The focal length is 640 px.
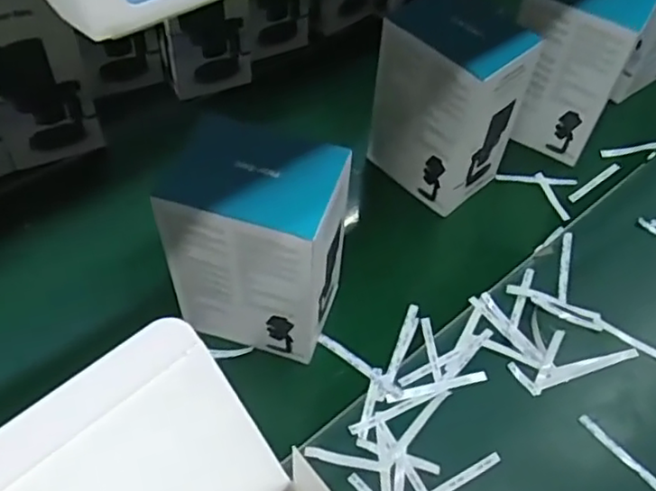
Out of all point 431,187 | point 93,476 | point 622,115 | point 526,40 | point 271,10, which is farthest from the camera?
point 622,115

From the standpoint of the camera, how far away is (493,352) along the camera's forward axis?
72.2 cm

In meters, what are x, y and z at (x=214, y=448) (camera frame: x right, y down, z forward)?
(-0.067, 0.120, 0.383)

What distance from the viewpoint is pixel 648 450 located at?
2.181 ft

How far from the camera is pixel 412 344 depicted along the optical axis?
2.396 feet

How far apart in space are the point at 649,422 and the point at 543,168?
38.3 centimetres

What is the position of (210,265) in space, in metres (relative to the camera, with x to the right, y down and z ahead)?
(-0.109, 0.019, 0.610)

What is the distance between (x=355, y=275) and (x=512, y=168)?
0.929 ft

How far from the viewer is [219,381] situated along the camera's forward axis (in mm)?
380

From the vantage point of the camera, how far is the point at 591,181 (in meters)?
0.910

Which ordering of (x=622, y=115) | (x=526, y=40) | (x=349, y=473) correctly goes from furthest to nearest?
(x=622, y=115), (x=526, y=40), (x=349, y=473)

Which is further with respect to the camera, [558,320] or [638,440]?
[558,320]

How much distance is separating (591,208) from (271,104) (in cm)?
53.0

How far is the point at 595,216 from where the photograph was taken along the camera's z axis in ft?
2.723

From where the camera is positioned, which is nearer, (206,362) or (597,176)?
(206,362)

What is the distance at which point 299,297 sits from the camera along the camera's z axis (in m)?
0.608

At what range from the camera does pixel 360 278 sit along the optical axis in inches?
38.85

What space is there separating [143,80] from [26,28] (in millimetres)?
234

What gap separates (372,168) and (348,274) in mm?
171

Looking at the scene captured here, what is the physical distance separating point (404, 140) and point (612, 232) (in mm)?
298

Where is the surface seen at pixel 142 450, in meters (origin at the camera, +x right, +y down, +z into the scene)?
(-0.103, 0.114, 0.364)

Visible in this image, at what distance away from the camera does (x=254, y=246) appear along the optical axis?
564 millimetres

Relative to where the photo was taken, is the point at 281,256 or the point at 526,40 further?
the point at 526,40
